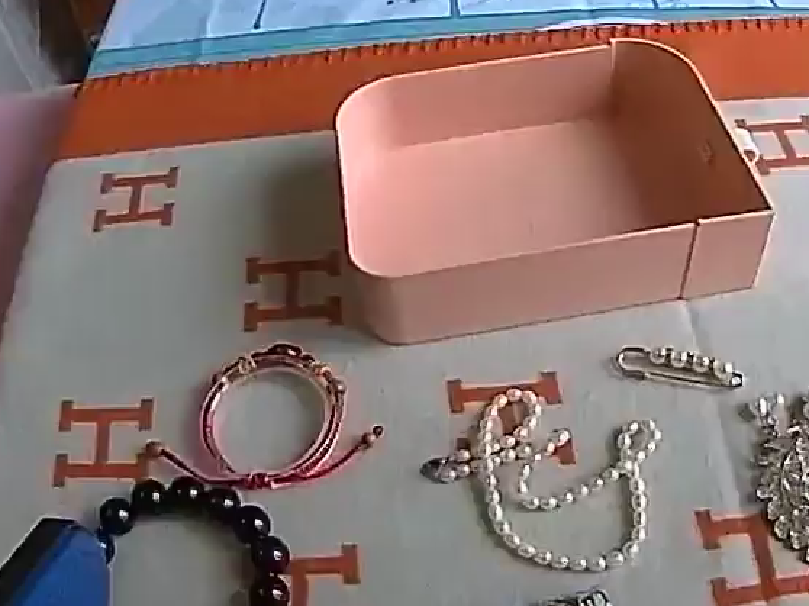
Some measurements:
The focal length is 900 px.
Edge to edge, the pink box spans 190 millimeters.
